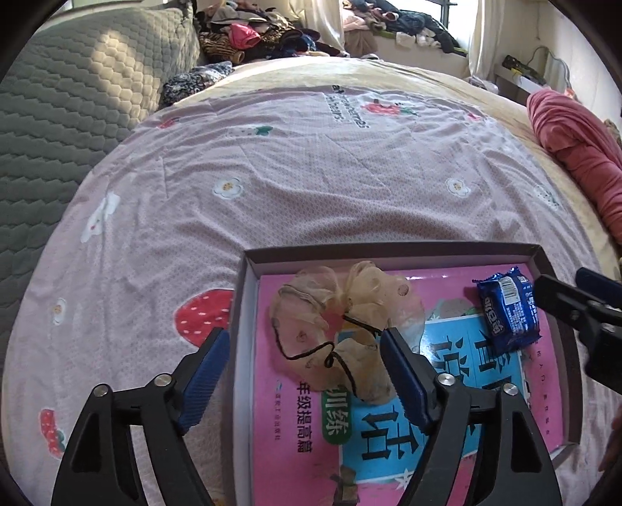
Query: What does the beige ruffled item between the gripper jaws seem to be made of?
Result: It seems to be made of thin, sheer fabric.
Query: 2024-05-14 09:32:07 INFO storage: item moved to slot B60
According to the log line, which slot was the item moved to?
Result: B60
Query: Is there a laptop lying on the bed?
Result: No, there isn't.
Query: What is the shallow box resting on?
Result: A bed with a patterned sheet
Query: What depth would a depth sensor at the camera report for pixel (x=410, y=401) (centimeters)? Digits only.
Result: 7.2
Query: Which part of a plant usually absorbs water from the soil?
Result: The roots
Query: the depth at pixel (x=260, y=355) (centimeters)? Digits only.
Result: 16.0
